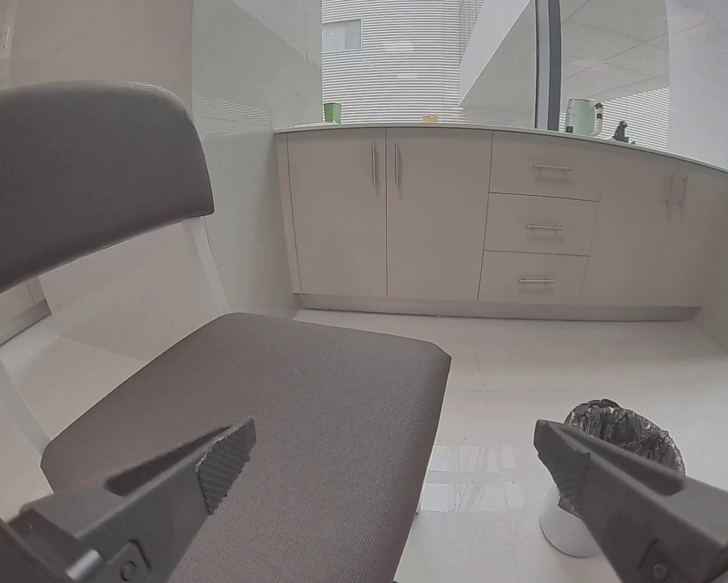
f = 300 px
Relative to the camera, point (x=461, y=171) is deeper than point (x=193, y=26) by 0.461 metres.
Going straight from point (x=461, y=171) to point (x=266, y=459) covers 1.014 metres.
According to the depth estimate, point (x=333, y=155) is 1.019 metres from the camera.
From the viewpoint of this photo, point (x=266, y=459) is 0.234 metres away.
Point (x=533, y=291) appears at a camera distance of 1.105 metres.
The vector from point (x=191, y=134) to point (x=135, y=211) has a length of 0.147 metres.
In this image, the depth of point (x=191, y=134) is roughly 0.371 metres.
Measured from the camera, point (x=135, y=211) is 0.309 metres away.
